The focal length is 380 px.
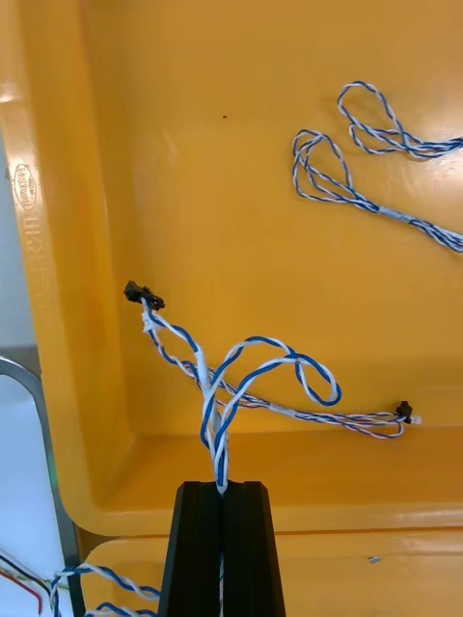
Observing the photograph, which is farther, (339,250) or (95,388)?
(339,250)

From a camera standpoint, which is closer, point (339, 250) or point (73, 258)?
point (73, 258)

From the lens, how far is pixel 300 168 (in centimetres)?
21.9

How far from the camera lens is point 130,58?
211 mm

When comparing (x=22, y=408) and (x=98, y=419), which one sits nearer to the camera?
(x=98, y=419)

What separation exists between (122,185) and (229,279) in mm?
85

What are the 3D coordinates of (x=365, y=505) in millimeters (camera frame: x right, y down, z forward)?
(73, 102, 194)

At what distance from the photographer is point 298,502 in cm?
19.8

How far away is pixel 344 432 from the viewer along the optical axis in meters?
0.249

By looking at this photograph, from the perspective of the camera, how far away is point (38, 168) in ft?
0.535

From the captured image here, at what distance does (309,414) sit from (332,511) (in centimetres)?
6.4

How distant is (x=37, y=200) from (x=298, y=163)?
140 mm

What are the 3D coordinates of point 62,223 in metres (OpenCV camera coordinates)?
(-0.076, -0.040, 0.179)

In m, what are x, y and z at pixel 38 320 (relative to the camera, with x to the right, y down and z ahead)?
(-0.087, 0.006, 0.177)

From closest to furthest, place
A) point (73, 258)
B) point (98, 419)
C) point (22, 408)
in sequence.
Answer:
point (73, 258), point (98, 419), point (22, 408)

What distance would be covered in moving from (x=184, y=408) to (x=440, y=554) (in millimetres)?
163

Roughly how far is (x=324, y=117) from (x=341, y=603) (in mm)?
339

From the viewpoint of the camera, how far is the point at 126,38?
0.209 m

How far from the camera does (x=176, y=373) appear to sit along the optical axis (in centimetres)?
24.9

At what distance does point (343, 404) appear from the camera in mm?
248

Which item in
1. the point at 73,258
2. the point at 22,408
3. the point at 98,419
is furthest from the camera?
the point at 22,408

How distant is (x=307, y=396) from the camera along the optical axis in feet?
0.813

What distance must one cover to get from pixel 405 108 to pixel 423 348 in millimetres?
142
